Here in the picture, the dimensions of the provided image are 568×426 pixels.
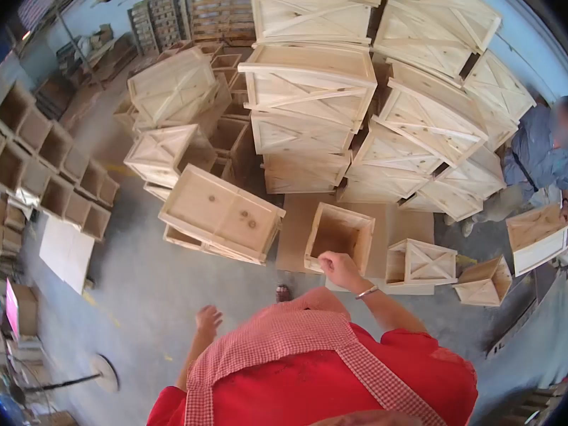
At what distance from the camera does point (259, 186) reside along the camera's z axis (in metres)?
1.582

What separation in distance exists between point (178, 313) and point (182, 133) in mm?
1159

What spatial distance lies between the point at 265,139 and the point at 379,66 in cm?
60.6

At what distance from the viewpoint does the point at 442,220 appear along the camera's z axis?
53.79 inches

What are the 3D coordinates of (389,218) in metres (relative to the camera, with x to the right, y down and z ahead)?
(0.672, 0.034, 1.284)

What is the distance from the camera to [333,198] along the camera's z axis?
4.596 feet

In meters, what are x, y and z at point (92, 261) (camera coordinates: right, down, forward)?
(-1.499, 0.371, 1.191)

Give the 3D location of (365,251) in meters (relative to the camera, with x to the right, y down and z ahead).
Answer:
(0.338, 0.159, 0.855)

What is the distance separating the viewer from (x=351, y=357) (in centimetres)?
20.7

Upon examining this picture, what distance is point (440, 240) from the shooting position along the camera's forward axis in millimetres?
1328

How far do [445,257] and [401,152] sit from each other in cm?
72.9

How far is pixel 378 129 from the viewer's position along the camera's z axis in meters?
0.740

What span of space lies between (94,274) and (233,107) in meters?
1.668

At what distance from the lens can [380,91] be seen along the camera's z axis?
2.498 feet

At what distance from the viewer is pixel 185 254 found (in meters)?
1.354

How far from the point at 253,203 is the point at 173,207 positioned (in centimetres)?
31.6

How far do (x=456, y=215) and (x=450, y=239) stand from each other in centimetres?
38.1

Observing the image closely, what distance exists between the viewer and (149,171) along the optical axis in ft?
2.977
